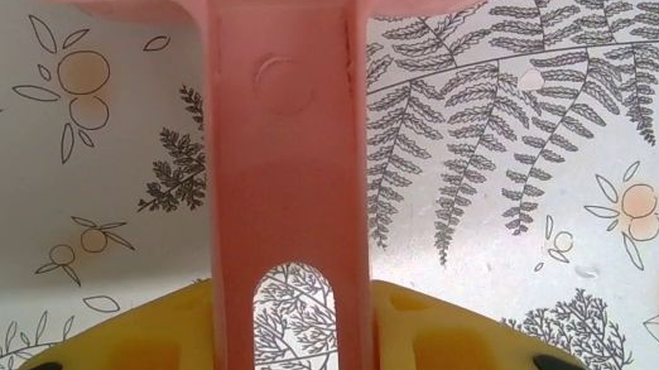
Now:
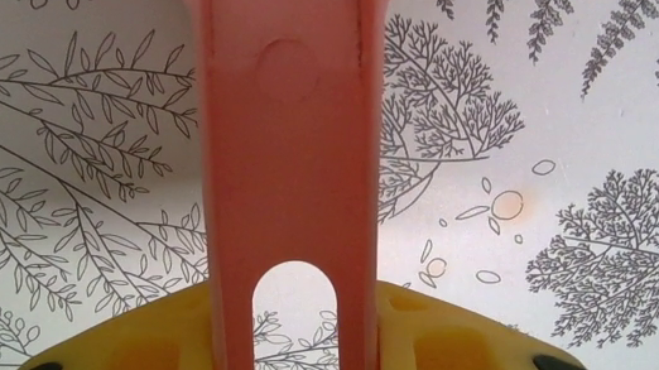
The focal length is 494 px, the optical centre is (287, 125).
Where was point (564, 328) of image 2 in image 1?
out of view
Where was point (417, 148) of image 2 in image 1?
[302, 348]
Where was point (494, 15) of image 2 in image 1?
hidden
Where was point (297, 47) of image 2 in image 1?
moved
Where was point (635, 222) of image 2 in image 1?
hidden
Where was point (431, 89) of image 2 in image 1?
[296, 296]
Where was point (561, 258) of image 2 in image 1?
out of view
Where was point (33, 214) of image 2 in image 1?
out of view
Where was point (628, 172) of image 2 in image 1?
[518, 316]
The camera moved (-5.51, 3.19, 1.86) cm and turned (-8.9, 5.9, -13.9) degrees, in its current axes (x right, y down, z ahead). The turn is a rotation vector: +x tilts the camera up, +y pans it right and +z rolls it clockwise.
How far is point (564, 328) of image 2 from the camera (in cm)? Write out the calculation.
In image 1: out of view, so can't triangulate
Depth by eye: about 14.9 cm
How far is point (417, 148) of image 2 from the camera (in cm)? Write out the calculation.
In image 1: (302, 348)
Lens distortion: small
Corrected for the turn = (302, 348) rotated by (8.9, -5.9, 13.9) degrees = (209, 254)
Shift in x = 209 - 417 = -208 px
Pixels from centre = 209 - 287 = -78 px
Depth = (focal length * move right - pixels from centre * move ahead) / shift = (494 * (-5.51) - (-78) * 1.86) / (-208) = (-2721.94 - (-145.08)) / (-208) = -2576.86 / (-208) = 12.4 cm
